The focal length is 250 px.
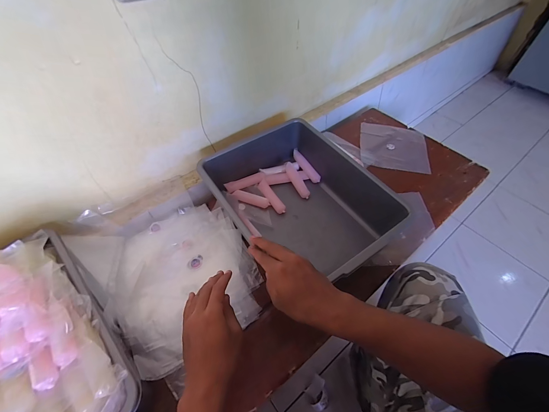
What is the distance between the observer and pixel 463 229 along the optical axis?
94.0cm

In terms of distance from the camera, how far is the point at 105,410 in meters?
0.306

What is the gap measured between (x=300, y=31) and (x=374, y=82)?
0.443 m

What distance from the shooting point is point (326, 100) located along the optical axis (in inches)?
33.29

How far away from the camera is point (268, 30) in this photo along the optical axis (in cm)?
55.9

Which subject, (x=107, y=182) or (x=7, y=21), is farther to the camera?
(x=107, y=182)

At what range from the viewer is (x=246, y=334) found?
48.4cm

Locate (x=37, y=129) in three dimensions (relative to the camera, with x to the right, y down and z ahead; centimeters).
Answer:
(-39.0, -12.6, 41.6)

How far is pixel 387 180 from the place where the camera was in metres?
0.696

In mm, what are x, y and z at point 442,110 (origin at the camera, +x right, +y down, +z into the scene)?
(904, -515, 1357)

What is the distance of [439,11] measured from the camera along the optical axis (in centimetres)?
94.7

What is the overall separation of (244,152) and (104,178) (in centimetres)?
31.1

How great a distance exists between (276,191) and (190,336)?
404mm

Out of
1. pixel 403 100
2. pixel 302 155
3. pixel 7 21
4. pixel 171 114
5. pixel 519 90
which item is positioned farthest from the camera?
pixel 519 90

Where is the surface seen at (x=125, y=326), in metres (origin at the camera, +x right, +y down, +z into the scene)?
(-0.277, 0.224, 0.472)

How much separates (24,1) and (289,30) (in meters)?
0.471

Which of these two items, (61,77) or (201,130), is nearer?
(61,77)

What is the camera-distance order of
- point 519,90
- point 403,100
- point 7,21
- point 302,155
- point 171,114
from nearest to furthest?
point 7,21
point 171,114
point 302,155
point 403,100
point 519,90

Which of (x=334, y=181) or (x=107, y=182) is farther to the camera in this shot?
(x=334, y=181)

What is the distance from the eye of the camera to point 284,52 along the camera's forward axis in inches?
24.63

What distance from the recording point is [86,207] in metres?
0.537

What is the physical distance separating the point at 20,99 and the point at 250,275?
481mm

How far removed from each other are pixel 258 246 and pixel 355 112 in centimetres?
71.2
